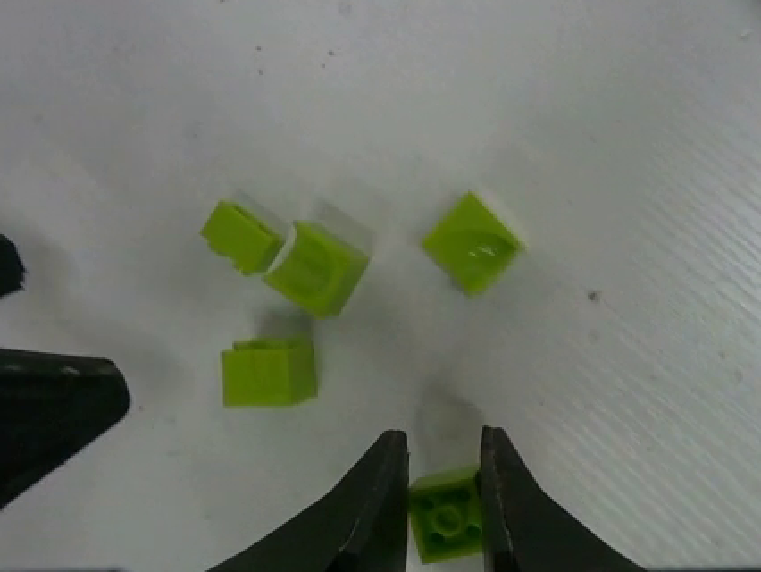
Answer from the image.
The longest visible dimension of the green brick near (x=236, y=233) is 17 mm.
The green brick near (x=236, y=233) measures 12 mm across.
Width-wise, the lime green lego near (x=470, y=242) comes in at 17 mm.
The vector from the green brick near (x=236, y=233) to the square lime brick near (x=445, y=517) has a length of 80 mm.
The camera is separated from the square lime brick near (x=445, y=517) by 147 mm.
